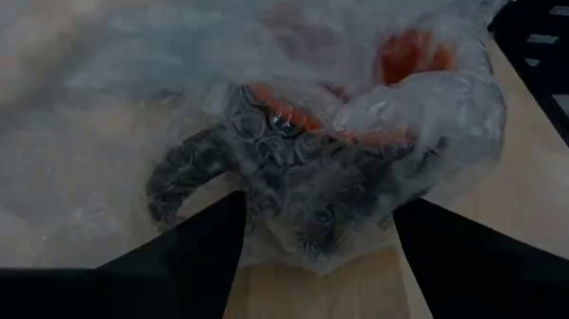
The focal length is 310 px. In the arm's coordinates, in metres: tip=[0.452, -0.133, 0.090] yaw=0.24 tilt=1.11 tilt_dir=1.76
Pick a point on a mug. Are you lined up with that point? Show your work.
Mug: at (298, 168)
Going straight down, the gripper lands at: (319, 204)
Gap right in the image ≈ -0.011 m
Gap up in the image ≈ -0.002 m
Image right, in the arm's axes = (cos(yaw), sin(yaw)) = (cos(0.24), sin(0.24)) = (0.971, 0.238)
Image up, in the arm's axes = (-sin(yaw), cos(yaw)) = (-0.238, 0.971)
Move = gap right * image right + gap up * image up = -0.011 * (0.971, 0.238) + (-0.002) * (-0.238, 0.971) = (-0.010, -0.005) m
Goal = tip + move = (0.452, -0.133) + (-0.010, -0.005) = (0.442, -0.138) m
Length of the move = sqrt((-0.010)^2 + (-0.005)^2) = 0.011 m
Lined up (within 0.02 m)? 0.011 < 0.02, so yes
